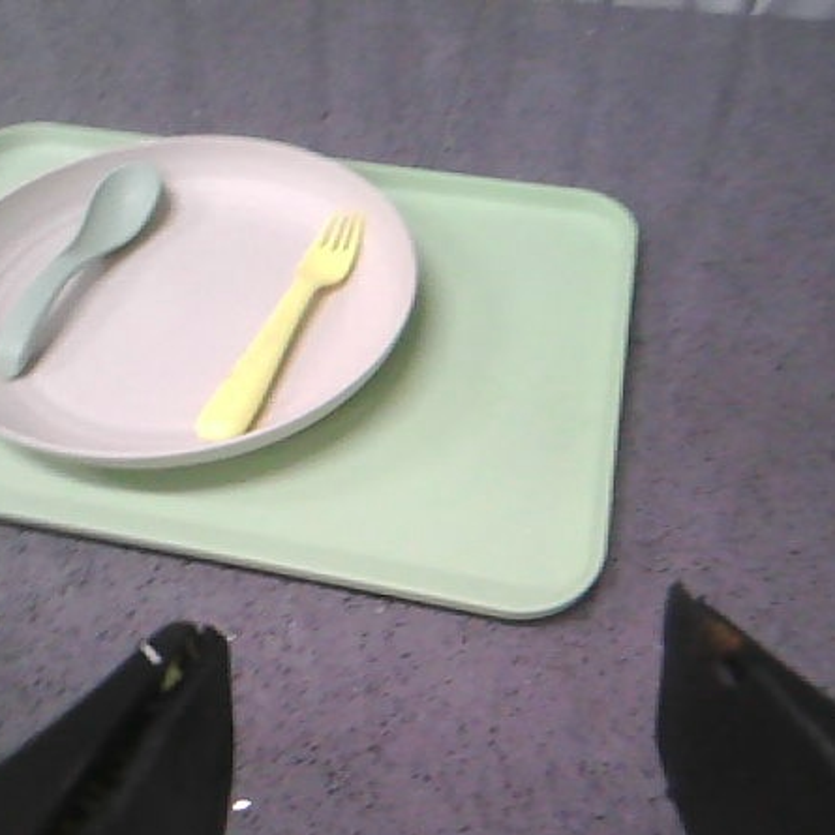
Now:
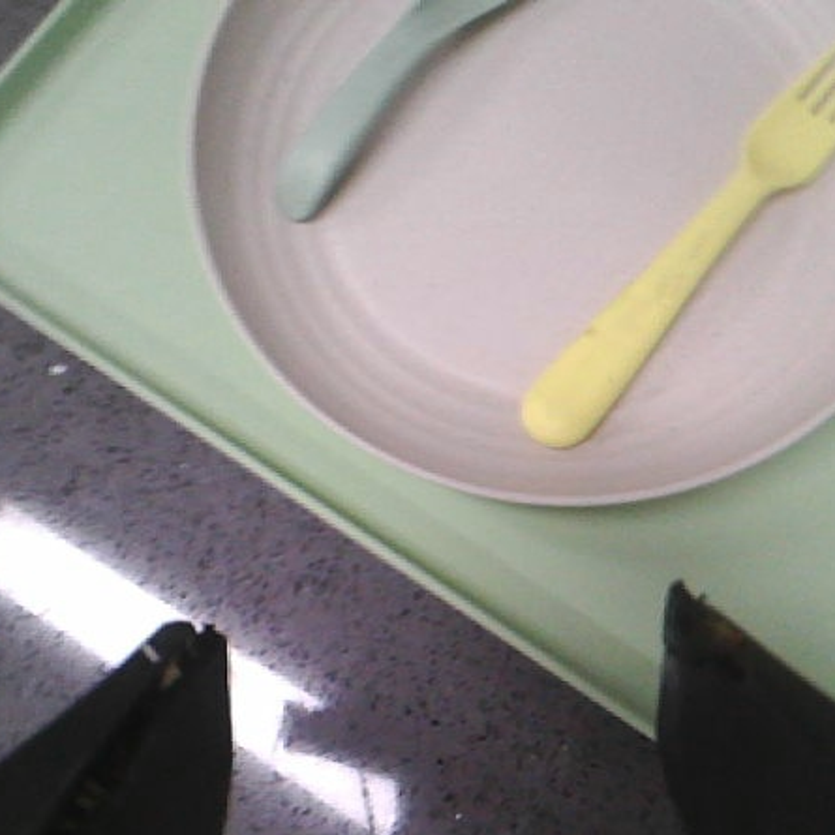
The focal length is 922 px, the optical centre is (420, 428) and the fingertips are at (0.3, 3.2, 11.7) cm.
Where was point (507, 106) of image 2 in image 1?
[145, 289]
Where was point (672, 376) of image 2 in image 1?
[294, 389]
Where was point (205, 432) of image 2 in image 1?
out of view
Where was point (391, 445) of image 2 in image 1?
[117, 477]
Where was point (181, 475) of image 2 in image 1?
out of view
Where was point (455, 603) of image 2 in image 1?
[184, 563]
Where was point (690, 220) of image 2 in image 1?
[273, 308]
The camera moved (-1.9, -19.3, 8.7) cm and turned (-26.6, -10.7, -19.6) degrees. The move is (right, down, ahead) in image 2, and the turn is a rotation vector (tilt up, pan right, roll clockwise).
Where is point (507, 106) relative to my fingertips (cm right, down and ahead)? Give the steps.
In image 1: (145, 289)
Lens distortion: small
With the camera's turn undone = (145, 289) rotated by (26.6, 10.7, 19.6) degrees = (440, -277)
Disparity in y = -277 - 106 = -383 px
Pixels from centre = -277 - 428 = -705 px
Depth = (focal length * move down - pixels from centre * move ahead) / disparity = (922 * (-19.3) - (-705) * 8.7) / (-383) = (-17794.6 - (-6133.5)) / (-383) = -11661.1 / (-383) = 30.4 cm
Right of the camera = (x - centre x) * depth / focal length = (507 - 420) * 30.4 / 922 = 2.9 cm
Down from the camera = (y - centre y) * depth / focal length = (106 - 428) * 30.4 / 922 = -10.6 cm
Offset = (right, down, depth) - fingertips = (2.9, -10.6, 30.4) - (0.3, 3.2, 11.7) = (2.6, -13.8, 18.7) cm
If I closed now, would that point be between the fingertips? no
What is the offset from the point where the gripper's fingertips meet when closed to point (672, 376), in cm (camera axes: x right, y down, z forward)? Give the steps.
In image 1: (294, 389)
Lens distortion: small
With the camera's turn undone = (294, 389) rotated by (26.6, 10.7, 19.6) degrees = (566, -90)
Disparity in y = -90 - 376 = -466 px
Pixels from centre = -90 - 428 = -518 px
Depth = (focal length * move down - pixels from centre * move ahead) / disparity = (922 * (-19.3) - (-518) * 8.7) / (-466) = (-17794.6 - (-4506.6)) / (-466) = -13288 / (-466) = 28.5 cm
Right of the camera = (x - centre x) * depth / focal length = (672 - 420) * 28.5 / 922 = 7.8 cm
Down from the camera = (y - centre y) * depth / focal length = (376 - 428) * 28.5 / 922 = -1.6 cm
Offset = (right, down, depth) - fingertips = (7.8, -1.6, 28.5) - (0.3, 3.2, 11.7) = (7.5, -4.8, 16.8) cm
If I closed now, would that point be between the fingertips? no
